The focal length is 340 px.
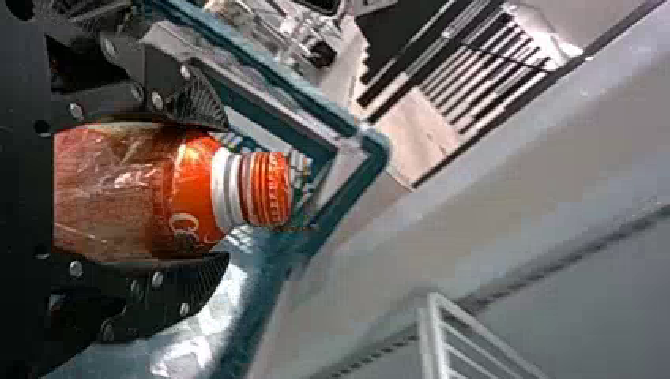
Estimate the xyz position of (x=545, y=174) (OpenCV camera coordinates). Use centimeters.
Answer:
(12.3, -0.8, 20.4)

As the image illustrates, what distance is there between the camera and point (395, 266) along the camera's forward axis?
255 mm

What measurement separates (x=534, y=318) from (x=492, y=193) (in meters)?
0.128

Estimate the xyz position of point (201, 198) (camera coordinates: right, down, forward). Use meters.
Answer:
(-0.064, 0.005, 0.157)

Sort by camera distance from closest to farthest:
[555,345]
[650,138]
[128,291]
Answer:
[128,291]
[650,138]
[555,345]

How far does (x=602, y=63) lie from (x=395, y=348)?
26.1 centimetres

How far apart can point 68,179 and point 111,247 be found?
3.4 cm

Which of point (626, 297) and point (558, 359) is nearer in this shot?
point (626, 297)

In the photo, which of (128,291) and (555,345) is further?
(555,345)

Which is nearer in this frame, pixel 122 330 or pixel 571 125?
pixel 122 330

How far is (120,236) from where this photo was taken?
151mm

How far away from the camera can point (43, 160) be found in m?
0.076

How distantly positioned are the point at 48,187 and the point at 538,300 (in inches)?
11.67

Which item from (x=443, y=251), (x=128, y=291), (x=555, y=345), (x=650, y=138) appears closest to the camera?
(x=128, y=291)

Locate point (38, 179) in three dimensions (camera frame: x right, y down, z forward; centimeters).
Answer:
(-6.7, -0.2, 7.6)

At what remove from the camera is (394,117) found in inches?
58.23

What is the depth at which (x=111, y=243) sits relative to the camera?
0.499ft

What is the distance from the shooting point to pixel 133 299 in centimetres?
11.1

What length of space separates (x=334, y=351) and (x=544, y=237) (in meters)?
0.206

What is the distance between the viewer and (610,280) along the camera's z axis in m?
0.242

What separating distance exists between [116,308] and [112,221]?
55mm

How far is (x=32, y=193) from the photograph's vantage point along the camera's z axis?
2.95 inches

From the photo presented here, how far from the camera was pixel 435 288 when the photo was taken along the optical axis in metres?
0.260
